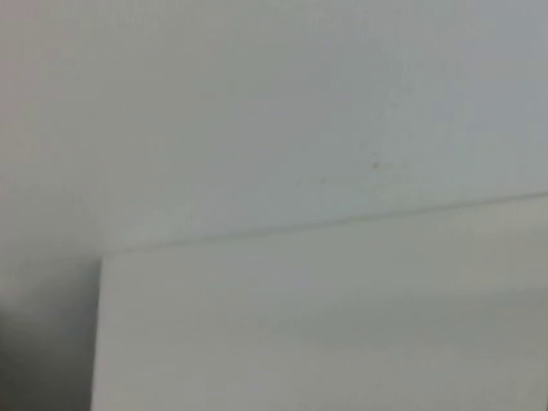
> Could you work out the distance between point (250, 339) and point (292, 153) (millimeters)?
143 mm
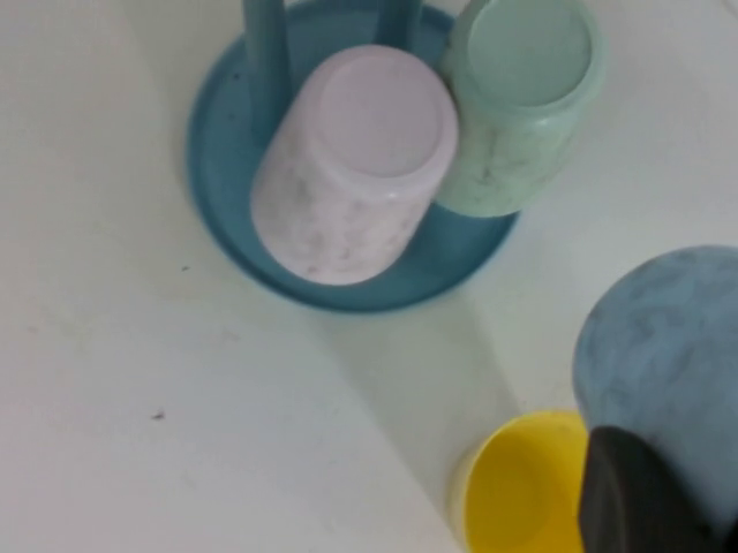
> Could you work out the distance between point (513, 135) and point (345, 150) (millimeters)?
66 mm
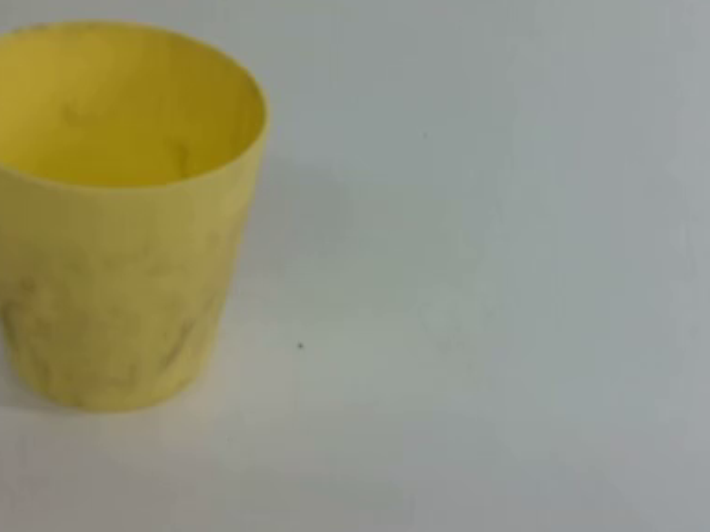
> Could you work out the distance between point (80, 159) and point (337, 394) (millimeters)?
99 mm
